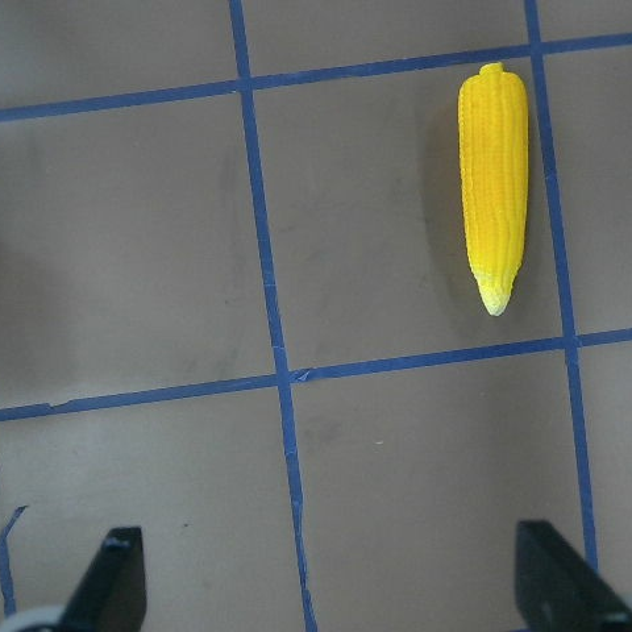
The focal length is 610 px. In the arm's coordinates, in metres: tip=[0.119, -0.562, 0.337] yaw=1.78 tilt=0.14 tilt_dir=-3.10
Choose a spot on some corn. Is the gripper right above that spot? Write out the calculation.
Corn: pixel (493, 95)
Spot straight below the gripper: (290, 402)
Offset right in the image ≈ 0.150 m
Offset up in the image ≈ 0.227 m
Image right, in the arm's axes = (cos(yaw), sin(yaw)) = (cos(1.78), sin(1.78)) = (-0.208, 0.978)
Image up, in the arm's axes = (-sin(yaw), cos(yaw)) = (-0.978, -0.208)
Move = offset right × image right + offset up × image up = 0.150 × (-0.208, 0.978) + 0.227 × (-0.978, -0.208) = (-0.253, 0.099) m
Target = tip + move = (0.119, -0.562) + (-0.253, 0.099) = (-0.134, -0.463) m
Distance to move = √((-0.253)² + 0.099²) = 0.272 m
Lined up (within 0.02 m)? 0.272 ≥ 0.02, so no
